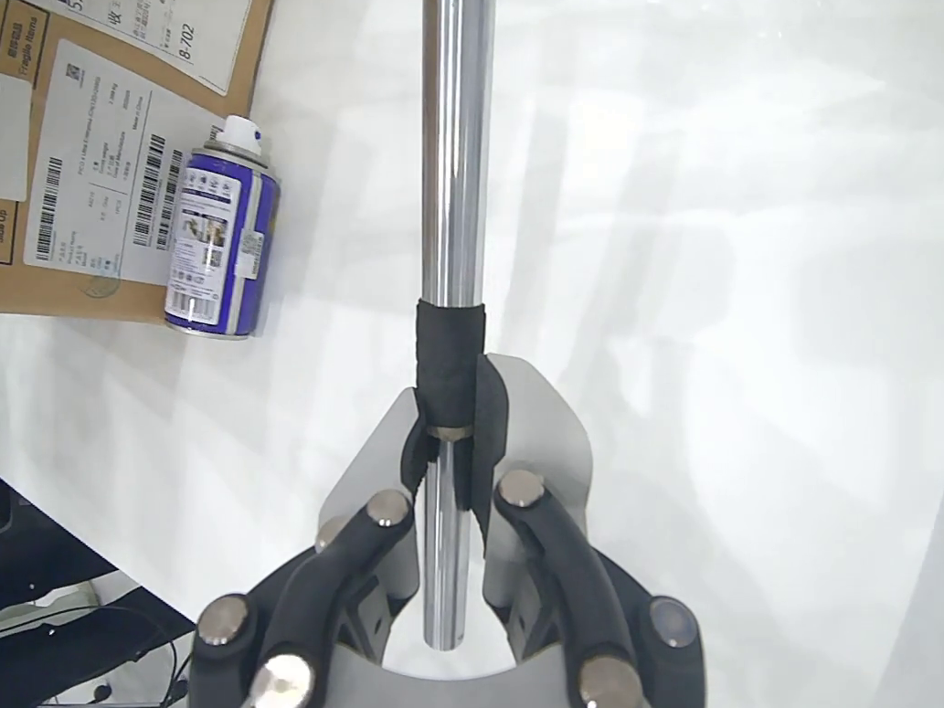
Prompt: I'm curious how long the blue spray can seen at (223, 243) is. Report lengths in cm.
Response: 12.5 cm.

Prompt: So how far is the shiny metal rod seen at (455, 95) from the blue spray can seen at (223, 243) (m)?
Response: 0.198 m.

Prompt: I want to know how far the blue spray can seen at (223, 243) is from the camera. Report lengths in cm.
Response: 23.5 cm.

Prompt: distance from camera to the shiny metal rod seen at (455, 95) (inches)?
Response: 3.4 in.

